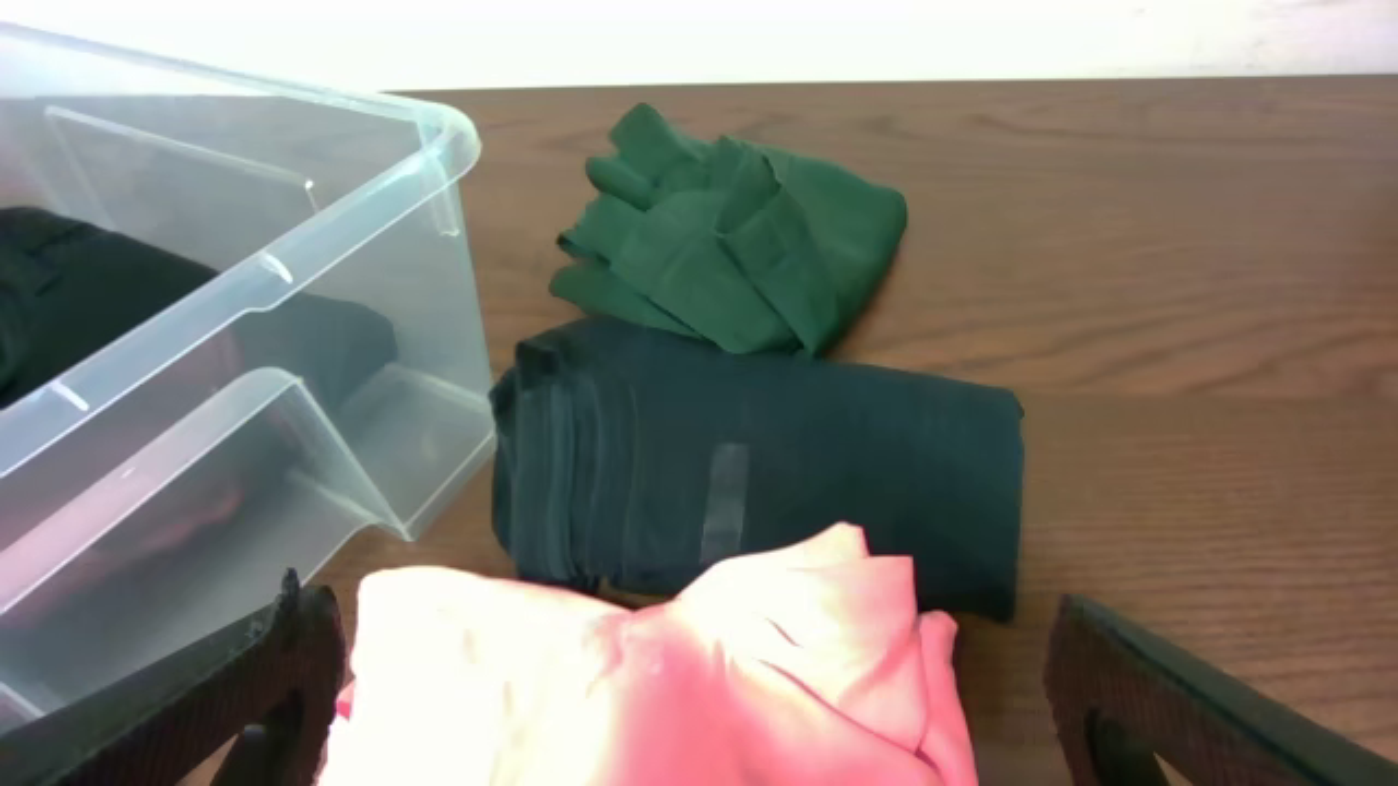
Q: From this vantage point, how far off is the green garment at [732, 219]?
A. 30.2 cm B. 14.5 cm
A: A.
